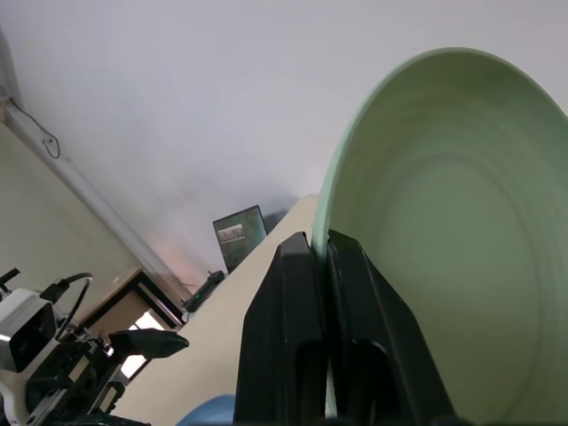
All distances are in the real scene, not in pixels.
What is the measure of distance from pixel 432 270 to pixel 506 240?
5.2cm

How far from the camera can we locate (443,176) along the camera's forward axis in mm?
146

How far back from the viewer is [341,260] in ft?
0.25

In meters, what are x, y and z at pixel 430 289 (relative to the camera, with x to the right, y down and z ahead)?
(0.058, 0.029, 0.134)

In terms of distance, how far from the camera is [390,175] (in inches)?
5.15

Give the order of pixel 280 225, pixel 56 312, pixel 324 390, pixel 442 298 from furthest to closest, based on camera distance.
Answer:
pixel 280 225 → pixel 56 312 → pixel 442 298 → pixel 324 390

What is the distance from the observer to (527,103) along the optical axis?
152 millimetres

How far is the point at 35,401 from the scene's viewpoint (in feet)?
0.81

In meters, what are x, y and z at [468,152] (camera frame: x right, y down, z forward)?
(0.083, -0.027, 0.153)

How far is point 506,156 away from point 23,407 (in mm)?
340

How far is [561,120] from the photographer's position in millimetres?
156

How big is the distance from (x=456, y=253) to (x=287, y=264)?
0.10 m

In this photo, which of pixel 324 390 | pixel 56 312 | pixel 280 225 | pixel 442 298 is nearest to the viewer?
pixel 324 390

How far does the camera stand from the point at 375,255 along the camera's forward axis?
0.12m

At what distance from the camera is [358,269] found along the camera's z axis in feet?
0.24

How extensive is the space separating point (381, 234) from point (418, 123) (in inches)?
1.89

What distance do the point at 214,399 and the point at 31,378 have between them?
0.23 meters

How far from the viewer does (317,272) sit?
0.07 meters

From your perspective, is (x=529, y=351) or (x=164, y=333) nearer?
(x=529, y=351)

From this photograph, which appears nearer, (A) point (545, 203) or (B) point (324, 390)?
(B) point (324, 390)

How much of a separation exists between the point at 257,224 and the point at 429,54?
2.970 ft

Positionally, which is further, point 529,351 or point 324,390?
point 529,351

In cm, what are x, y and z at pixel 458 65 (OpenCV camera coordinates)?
(6.7, -5.6, 13.1)
